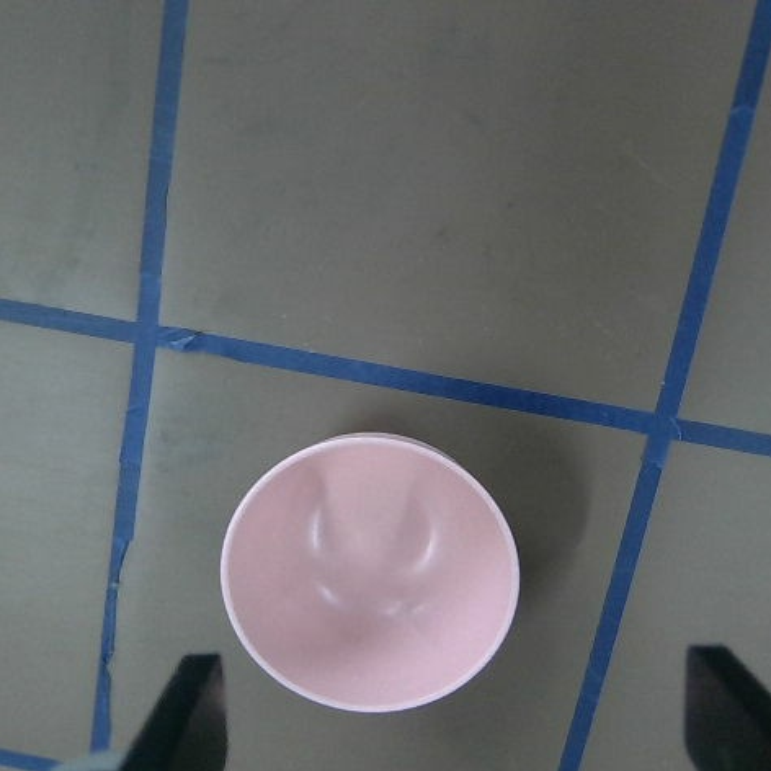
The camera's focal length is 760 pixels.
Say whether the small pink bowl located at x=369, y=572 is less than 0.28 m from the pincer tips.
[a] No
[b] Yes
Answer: b
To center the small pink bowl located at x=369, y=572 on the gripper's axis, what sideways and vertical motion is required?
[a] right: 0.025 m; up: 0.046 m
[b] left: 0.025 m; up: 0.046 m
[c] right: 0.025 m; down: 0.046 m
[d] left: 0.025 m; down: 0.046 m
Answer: d
